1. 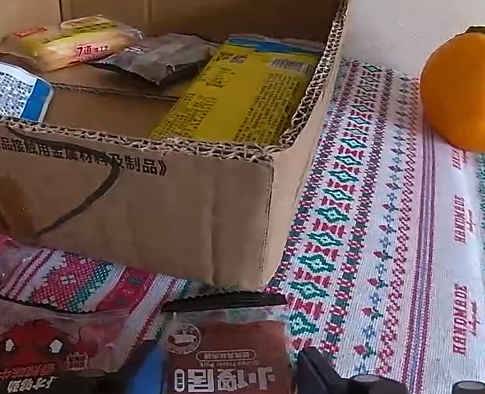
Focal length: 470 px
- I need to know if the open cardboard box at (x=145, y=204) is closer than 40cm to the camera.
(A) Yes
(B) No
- (A)
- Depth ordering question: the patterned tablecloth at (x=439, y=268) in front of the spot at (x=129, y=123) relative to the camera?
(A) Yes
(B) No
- (A)
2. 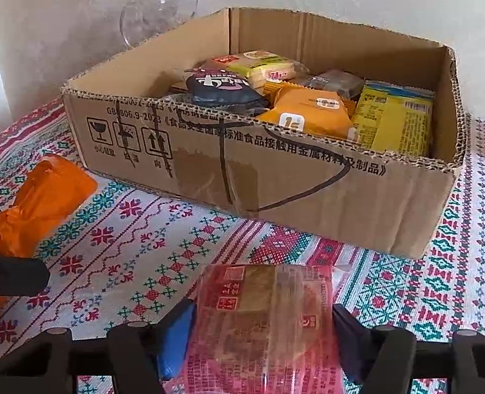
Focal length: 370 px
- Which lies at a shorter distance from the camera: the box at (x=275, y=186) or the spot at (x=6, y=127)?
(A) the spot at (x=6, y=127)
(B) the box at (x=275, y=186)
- (B)
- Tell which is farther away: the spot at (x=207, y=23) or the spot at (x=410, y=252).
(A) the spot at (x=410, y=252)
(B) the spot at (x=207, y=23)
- (B)
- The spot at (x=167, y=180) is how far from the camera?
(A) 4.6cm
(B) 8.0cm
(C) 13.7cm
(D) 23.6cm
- (D)
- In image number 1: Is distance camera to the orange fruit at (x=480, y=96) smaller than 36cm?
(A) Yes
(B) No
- (A)
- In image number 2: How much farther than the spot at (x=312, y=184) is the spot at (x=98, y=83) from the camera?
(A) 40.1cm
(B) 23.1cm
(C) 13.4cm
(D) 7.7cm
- (D)
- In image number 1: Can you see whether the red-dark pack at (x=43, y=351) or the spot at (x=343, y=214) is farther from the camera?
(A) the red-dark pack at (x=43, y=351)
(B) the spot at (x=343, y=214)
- (B)
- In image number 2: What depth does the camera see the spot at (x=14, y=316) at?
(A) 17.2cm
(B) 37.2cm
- (A)
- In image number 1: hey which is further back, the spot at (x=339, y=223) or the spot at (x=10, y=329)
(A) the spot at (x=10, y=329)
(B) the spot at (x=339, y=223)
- (B)
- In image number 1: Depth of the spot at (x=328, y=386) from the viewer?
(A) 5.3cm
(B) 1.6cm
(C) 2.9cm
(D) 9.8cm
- (D)
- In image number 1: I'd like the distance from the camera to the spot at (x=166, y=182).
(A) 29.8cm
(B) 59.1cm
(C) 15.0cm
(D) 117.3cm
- (C)
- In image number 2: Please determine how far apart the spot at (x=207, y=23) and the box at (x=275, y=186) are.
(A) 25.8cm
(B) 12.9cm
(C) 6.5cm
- (A)
